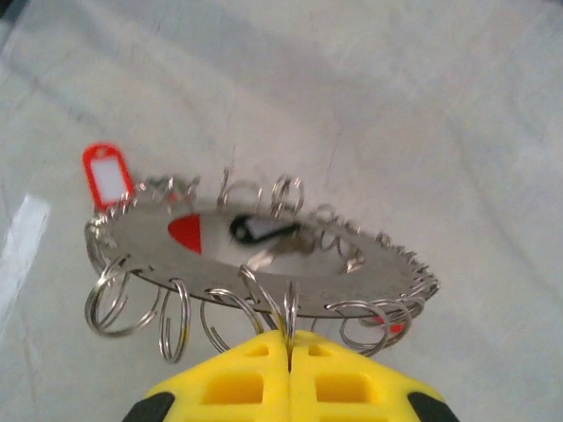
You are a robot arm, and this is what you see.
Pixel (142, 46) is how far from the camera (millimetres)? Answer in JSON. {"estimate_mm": 271}
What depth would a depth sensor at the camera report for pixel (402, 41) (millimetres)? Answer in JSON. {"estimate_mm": 383}
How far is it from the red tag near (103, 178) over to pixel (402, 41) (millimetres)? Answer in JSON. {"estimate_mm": 324}
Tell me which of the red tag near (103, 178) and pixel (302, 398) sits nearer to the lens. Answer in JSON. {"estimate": "pixel (302, 398)"}
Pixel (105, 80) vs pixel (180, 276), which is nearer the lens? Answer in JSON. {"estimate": "pixel (180, 276)"}
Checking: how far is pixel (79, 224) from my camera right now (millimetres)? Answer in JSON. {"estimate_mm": 199}
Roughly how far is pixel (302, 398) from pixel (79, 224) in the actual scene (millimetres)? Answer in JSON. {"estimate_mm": 179}
